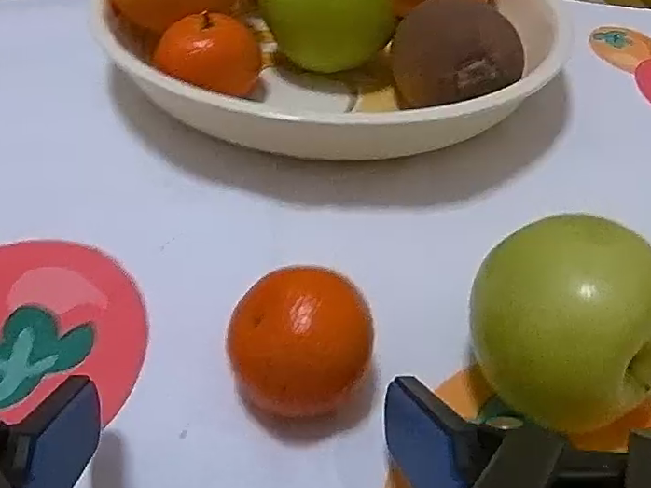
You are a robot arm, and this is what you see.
Q1. Locate a green apple with one point.
A1. (x=576, y=322)

Q2. Point to the cream bowl.
A2. (x=320, y=118)

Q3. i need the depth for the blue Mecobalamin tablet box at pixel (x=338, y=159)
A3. Not in frame.

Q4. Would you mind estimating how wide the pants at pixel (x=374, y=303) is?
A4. Pants not found.

Q5. Point to a small mandarin, then give the depth in cm.
A5. (x=298, y=341), 15.6 centimetres

